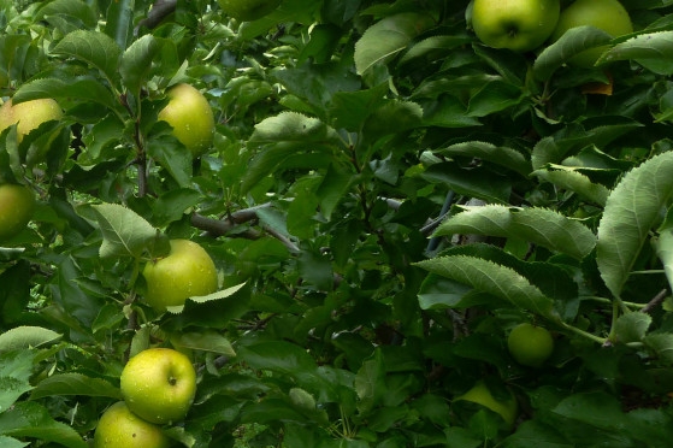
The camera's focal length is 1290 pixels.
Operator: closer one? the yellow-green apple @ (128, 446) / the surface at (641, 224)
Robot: The surface at (641, 224)
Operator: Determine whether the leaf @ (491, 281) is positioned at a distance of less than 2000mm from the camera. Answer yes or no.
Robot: Yes
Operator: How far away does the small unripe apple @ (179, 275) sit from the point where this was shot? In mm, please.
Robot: ~1166mm
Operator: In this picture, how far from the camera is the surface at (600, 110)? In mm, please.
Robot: ~1212mm
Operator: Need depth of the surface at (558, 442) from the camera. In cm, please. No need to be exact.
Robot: ~125cm
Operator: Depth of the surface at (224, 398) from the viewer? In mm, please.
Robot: ~1198mm
